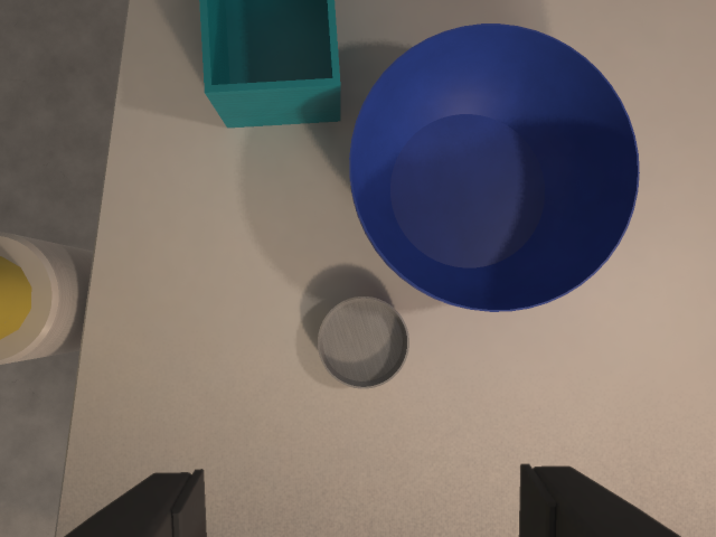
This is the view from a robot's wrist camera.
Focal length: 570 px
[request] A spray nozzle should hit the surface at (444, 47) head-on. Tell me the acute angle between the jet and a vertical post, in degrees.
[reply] 83
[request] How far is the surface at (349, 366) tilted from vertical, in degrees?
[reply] 90
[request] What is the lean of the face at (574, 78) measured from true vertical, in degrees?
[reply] 8
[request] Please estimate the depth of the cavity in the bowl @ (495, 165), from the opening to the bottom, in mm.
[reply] 73
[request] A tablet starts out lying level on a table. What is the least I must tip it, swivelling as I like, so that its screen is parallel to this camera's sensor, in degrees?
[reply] 4
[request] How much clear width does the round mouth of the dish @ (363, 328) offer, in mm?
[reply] 59
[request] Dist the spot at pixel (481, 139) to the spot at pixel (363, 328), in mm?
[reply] 159
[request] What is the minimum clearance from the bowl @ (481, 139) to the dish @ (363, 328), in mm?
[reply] 27
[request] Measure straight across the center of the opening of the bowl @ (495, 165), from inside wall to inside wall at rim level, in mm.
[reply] 168
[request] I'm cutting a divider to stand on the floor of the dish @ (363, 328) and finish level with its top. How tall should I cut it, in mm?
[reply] 14
